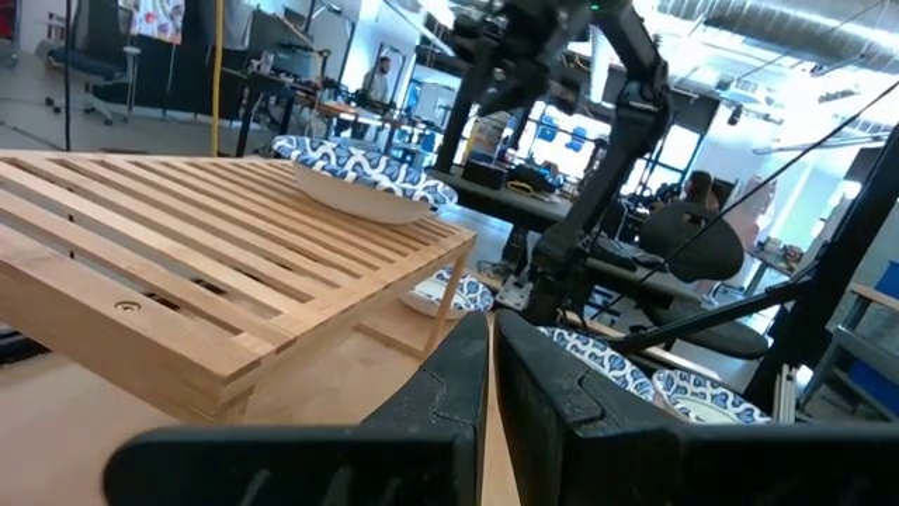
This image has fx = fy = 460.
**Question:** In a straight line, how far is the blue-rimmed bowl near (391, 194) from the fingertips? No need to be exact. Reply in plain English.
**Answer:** 30 cm from the fingertips.

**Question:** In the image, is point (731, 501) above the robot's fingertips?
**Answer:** No.

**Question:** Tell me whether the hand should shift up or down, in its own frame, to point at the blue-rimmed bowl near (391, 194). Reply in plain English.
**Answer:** It's down in the gripper's frame.

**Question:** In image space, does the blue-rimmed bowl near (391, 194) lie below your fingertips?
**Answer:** No.

